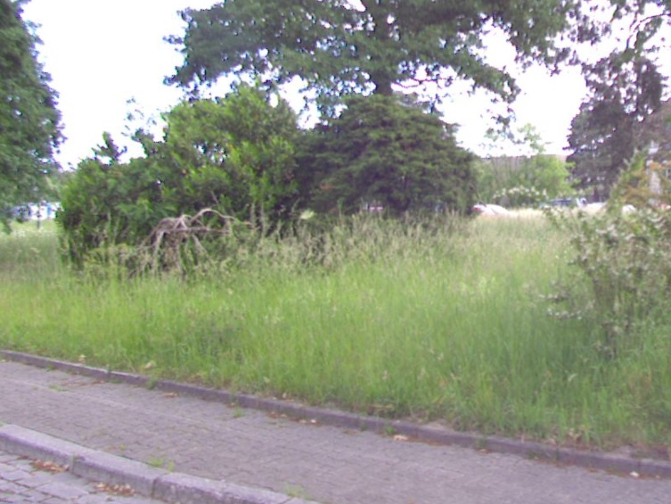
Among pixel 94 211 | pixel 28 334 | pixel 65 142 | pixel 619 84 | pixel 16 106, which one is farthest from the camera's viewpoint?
pixel 619 84

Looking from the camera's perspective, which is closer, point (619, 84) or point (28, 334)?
point (28, 334)

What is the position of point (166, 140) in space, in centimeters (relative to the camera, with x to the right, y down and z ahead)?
(-310, -203, 1720)

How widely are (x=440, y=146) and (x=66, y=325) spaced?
8552 millimetres

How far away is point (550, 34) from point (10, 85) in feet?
42.4

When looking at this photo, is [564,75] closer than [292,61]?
No

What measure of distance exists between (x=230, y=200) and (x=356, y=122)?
2623mm

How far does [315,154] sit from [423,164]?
221cm

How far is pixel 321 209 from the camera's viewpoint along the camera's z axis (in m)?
16.8

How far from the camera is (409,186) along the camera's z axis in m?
16.0

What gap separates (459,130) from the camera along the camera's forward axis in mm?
16559

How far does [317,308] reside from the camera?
9.16 m

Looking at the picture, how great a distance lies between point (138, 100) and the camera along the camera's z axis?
52.4 ft

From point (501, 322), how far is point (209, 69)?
622 inches

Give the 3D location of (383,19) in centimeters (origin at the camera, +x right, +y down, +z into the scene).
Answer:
(132, -618, 2402)

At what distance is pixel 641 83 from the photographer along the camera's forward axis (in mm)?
35411

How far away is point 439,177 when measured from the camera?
15.7m

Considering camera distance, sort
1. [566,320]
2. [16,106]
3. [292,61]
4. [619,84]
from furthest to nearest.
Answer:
[619,84] → [16,106] → [292,61] → [566,320]

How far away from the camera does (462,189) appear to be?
16.1 meters

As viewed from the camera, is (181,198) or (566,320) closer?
(566,320)

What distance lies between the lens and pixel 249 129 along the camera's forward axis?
650 inches

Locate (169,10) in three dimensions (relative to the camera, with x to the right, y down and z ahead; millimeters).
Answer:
(-4990, -7217, 27973)

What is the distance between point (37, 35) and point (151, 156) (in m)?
5.48
